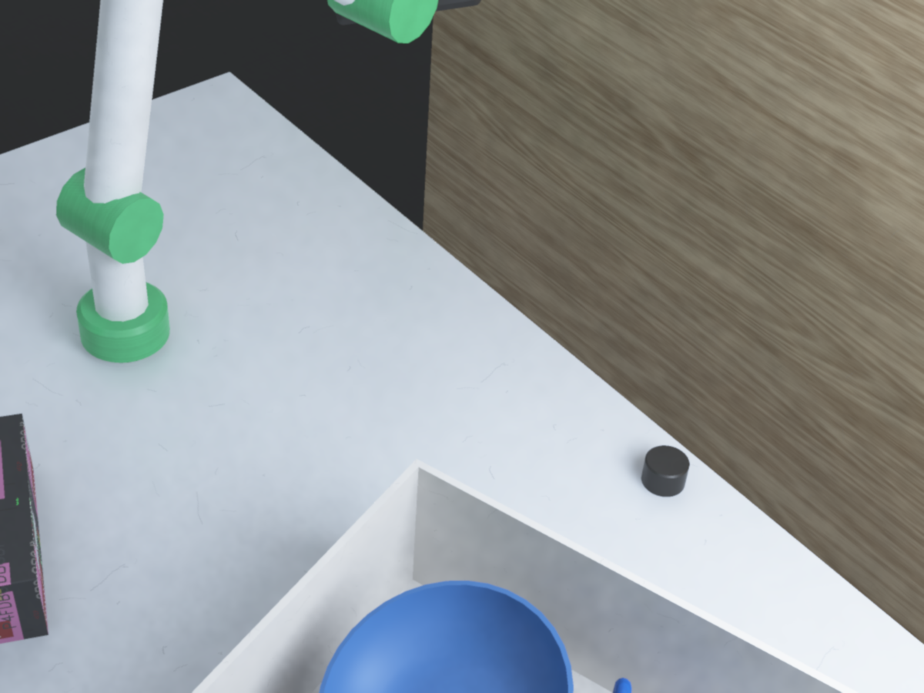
Give an estimate of the distance between the point at (480,589) and the cylinder located at (665,470). Answer in cm.
Answer:
Measured in 3D, the distance from the point at (480,589) to the cylinder located at (665,470) is 27.4cm.
Could you estimate how far the cylinder located at (665,470) is from the camera? Answer in cm.
Answer:
Looking through the camera, the cylinder located at (665,470) is about 111.9cm away.
Is the point at (466,660) less than 40cm out from the lens? Yes or no?
Answer:
no
How far back from the lens is the point at (171,554)? Answer in cm.
Answer:
The depth of the point at (171,554) is 106.5cm.
Range to the point at (480,589)? Answer in cm.
Answer:
The estimated depth of the point at (480,589) from the camera is 89.0cm.
